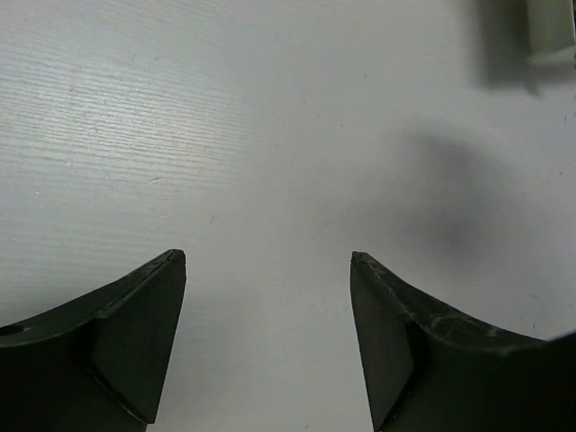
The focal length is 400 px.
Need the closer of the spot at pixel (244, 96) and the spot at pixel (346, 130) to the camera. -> The spot at pixel (244, 96)
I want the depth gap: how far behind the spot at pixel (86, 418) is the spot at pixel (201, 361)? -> Around 21.2 cm
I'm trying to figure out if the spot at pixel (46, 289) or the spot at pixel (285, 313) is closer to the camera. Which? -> The spot at pixel (46, 289)
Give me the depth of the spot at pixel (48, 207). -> Around 24.0 cm
